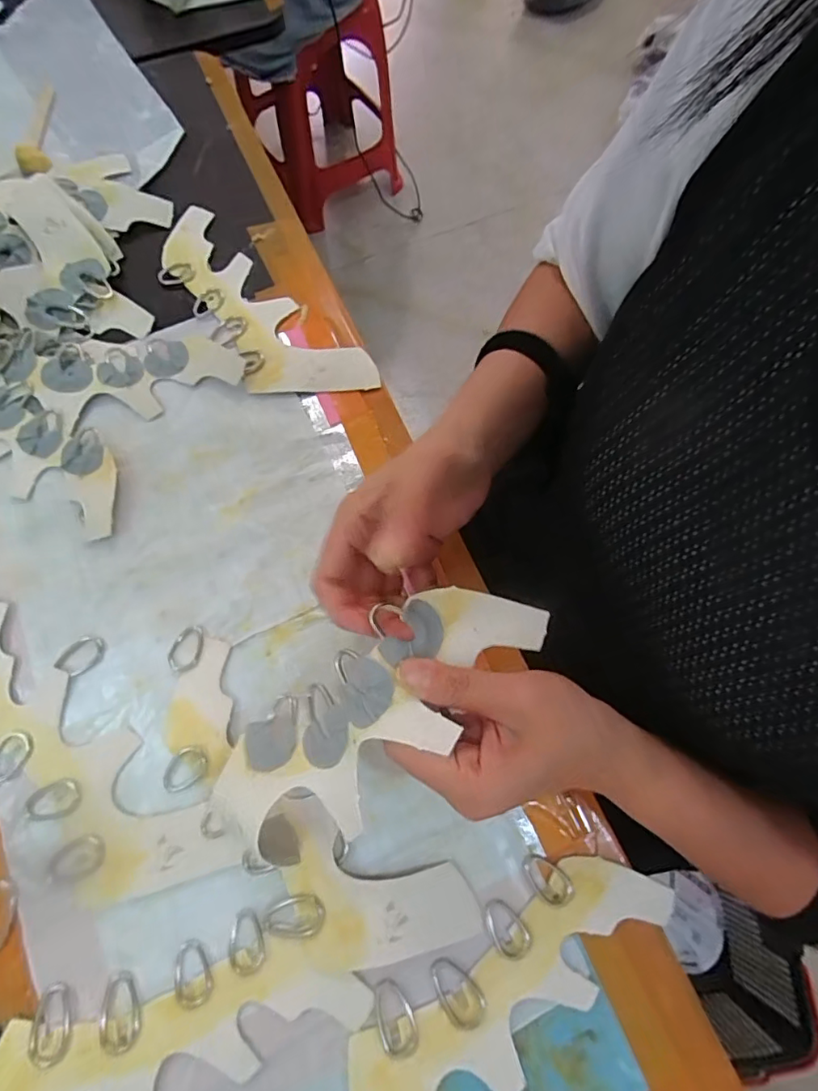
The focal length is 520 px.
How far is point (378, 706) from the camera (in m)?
0.236
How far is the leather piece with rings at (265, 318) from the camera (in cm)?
41.4
